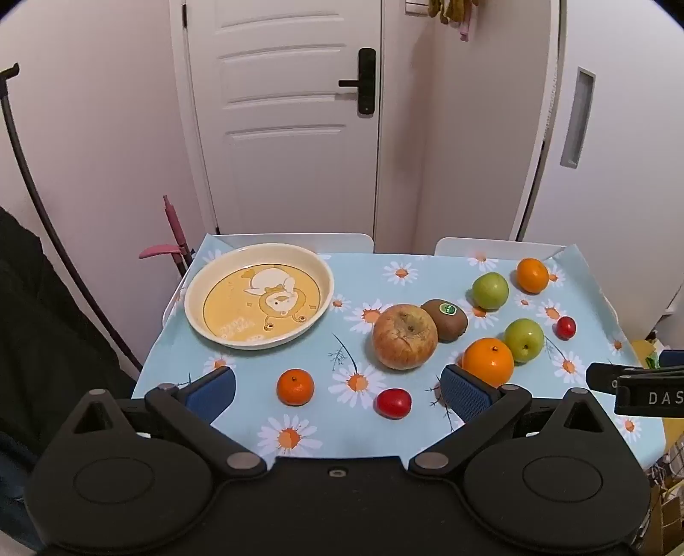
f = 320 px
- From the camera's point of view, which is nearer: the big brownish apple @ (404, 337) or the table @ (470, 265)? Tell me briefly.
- The big brownish apple.
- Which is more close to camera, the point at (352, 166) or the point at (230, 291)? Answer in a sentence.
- The nearer one is the point at (230, 291).
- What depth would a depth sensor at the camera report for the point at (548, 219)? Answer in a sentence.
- It's roughly 0.531 meters from the lens.
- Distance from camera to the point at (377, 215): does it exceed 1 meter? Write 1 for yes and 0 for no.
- 1
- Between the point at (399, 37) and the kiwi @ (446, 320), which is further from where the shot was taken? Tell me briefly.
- The point at (399, 37).
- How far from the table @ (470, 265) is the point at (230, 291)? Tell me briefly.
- Estimated: 0.380 meters.
